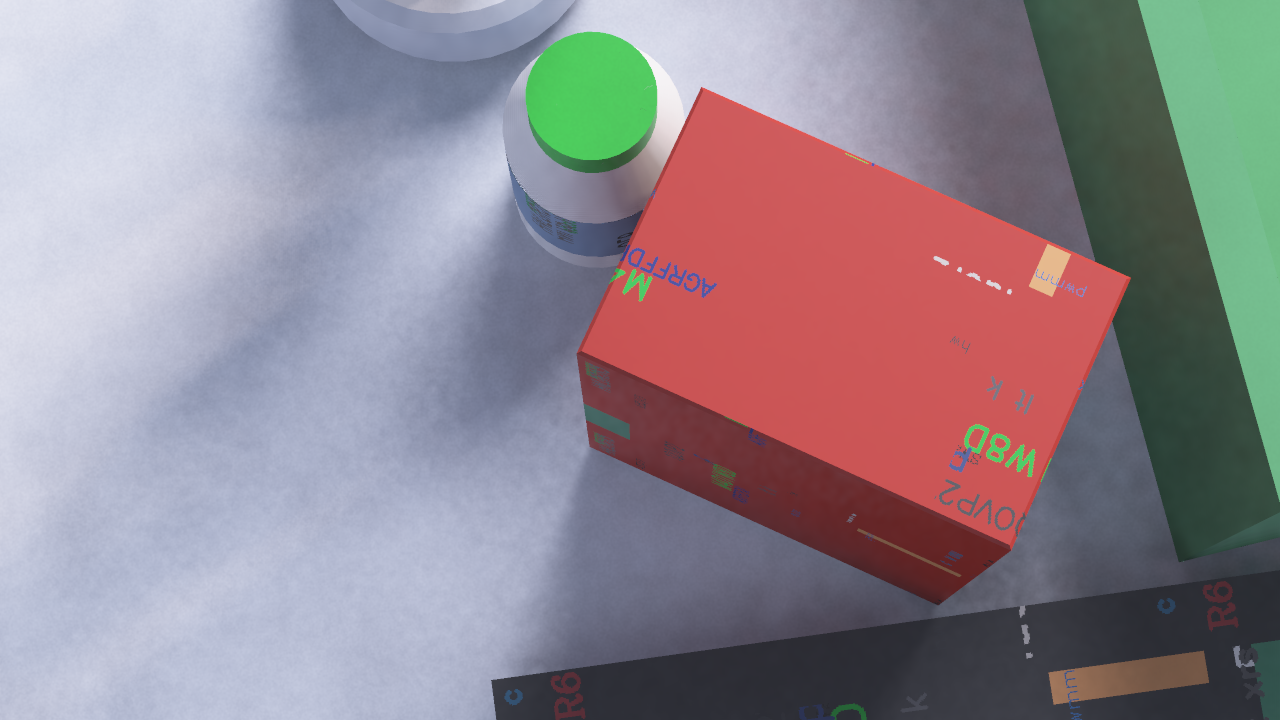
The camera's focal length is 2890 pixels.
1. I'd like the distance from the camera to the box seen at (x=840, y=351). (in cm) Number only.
59.0
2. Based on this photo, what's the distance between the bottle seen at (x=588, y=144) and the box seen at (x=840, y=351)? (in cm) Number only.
9.5
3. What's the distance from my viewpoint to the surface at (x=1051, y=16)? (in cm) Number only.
72.5
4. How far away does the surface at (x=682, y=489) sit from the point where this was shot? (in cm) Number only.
73.5
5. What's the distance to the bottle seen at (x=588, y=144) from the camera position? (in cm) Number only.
65.3
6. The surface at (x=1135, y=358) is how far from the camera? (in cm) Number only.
72.4
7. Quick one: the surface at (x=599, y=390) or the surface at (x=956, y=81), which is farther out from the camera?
surface at (x=956, y=81)
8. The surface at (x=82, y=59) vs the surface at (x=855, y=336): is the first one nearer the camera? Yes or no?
No
